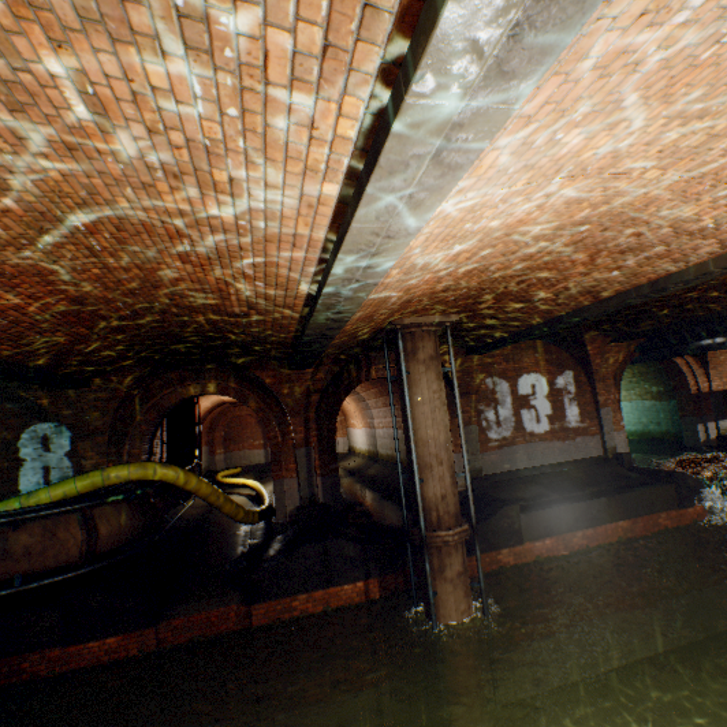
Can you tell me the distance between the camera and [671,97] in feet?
8.87

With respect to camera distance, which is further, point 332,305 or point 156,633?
point 156,633

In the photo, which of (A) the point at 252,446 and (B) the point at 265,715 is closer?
(B) the point at 265,715

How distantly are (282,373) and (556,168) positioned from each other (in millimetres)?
8989

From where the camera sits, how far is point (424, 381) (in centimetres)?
881

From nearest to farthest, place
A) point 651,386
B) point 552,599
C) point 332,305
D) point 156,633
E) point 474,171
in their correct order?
point 474,171 < point 332,305 < point 156,633 < point 552,599 < point 651,386

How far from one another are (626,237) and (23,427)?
1308 cm

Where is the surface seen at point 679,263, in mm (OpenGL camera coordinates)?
(4254, 1350, -5670)

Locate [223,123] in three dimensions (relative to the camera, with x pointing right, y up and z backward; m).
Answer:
(-0.76, 1.31, -2.44)

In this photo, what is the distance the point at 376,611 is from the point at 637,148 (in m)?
10.00

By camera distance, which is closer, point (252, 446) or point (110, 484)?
point (110, 484)

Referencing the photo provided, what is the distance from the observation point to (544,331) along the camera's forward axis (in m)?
9.31

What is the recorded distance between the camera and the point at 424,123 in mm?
2076

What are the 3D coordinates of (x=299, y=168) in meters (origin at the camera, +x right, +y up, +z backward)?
(-0.39, 1.21, -2.76)

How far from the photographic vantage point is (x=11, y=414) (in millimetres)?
10917

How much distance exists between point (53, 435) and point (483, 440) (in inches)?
454

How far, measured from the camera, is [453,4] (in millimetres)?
1474

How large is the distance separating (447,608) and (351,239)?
7730mm

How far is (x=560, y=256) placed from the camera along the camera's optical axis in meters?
5.76

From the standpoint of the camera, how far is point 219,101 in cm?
228

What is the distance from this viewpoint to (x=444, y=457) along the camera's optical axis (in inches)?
342

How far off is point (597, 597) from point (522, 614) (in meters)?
2.24

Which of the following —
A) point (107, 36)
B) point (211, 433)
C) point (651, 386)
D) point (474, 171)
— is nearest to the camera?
point (107, 36)
